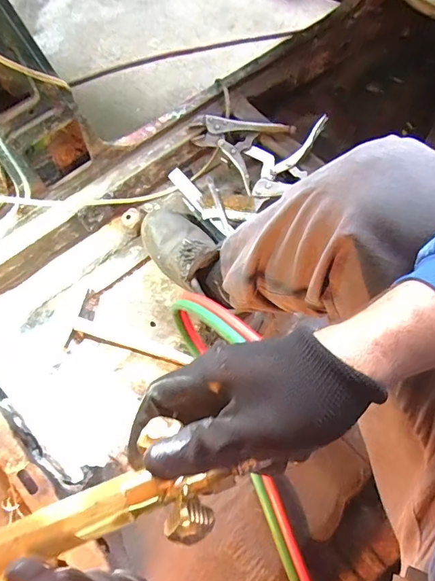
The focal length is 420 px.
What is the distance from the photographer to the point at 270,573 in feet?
1.759

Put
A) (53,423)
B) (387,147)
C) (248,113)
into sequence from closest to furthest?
(387,147), (53,423), (248,113)

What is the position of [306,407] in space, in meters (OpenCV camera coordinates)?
(0.048, 0.063, 0.223)

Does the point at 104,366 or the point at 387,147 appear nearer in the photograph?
the point at 387,147

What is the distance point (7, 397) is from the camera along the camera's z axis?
2.425 ft

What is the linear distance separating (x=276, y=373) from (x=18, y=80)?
622 mm

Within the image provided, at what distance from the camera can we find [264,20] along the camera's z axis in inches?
67.18

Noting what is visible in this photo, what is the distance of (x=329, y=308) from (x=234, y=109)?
0.665m

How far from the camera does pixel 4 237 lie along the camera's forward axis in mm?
777

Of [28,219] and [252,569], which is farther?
[28,219]

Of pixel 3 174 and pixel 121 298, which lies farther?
pixel 121 298

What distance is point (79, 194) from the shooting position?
820 mm

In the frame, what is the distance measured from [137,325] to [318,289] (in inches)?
19.95

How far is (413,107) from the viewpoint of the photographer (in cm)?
113.0

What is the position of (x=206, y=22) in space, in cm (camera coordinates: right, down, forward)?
(-4.2, -107.4, 174.1)

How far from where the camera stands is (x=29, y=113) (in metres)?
0.658

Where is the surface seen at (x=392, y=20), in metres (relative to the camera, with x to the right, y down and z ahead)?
(0.442, -0.679, 1.073)

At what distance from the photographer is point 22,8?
185.5 cm

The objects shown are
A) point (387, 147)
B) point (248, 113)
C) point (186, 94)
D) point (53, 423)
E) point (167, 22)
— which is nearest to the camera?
point (387, 147)

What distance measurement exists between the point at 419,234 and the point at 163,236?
0.570 m

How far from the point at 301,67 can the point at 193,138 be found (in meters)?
0.348

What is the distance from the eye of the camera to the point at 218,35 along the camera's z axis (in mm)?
1668

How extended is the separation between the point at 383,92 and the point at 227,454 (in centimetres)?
117.1
